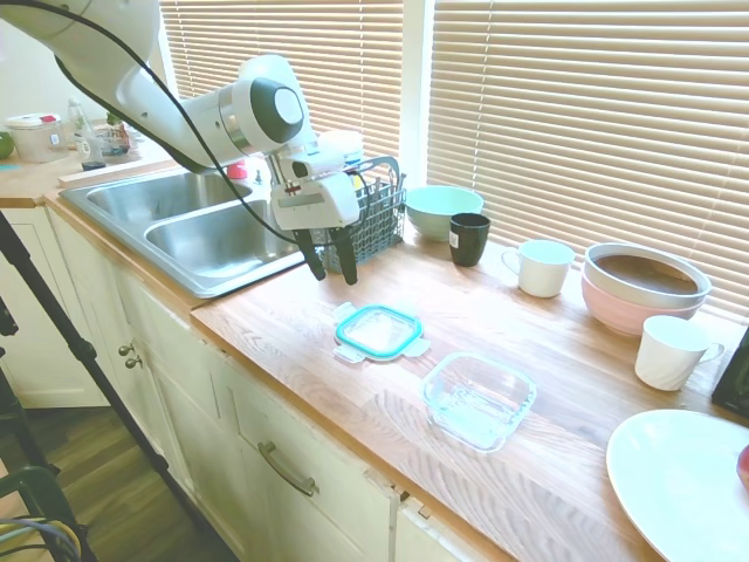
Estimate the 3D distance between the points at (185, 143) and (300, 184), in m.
0.163
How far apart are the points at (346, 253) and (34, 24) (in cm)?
45.2
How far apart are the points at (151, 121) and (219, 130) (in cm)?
7.8
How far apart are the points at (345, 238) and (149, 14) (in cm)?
38.4
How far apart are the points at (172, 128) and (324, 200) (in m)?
0.217
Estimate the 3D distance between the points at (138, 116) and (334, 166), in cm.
25.0
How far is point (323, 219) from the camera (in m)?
0.692
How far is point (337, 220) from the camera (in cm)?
66.4
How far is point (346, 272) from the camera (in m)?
0.727
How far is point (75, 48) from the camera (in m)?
0.384
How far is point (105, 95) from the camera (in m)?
0.475
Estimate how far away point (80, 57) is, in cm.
39.8
